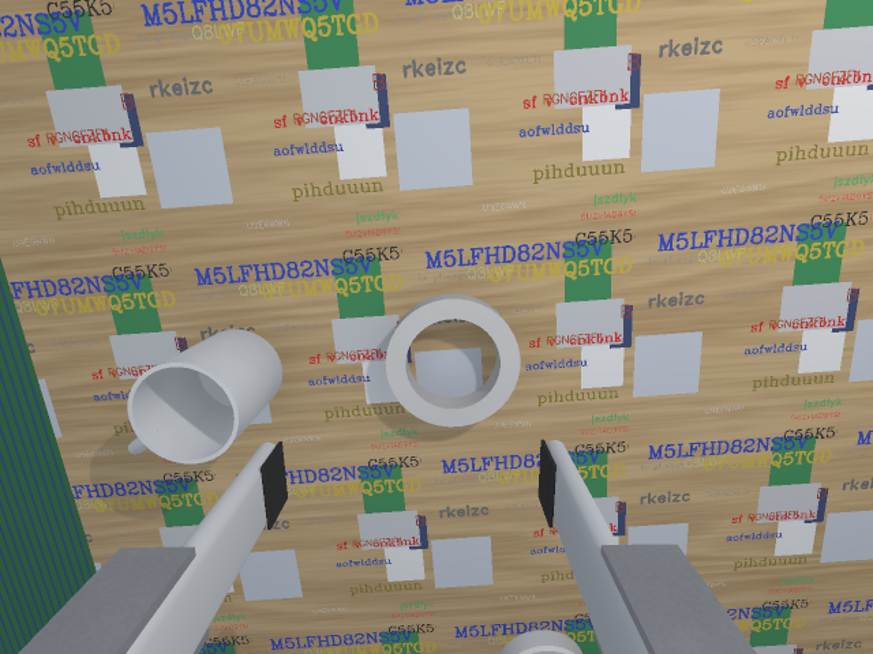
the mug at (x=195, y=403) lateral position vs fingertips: left 0.188 metres
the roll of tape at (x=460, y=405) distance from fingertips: 0.220 metres
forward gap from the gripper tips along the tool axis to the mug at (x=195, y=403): 0.197 metres
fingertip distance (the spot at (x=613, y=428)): 0.298 metres
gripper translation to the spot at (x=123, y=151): left 0.231 metres, up 0.132 metres, forward 0.223 metres
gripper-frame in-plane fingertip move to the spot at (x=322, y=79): left 0.077 metres, up 0.182 metres
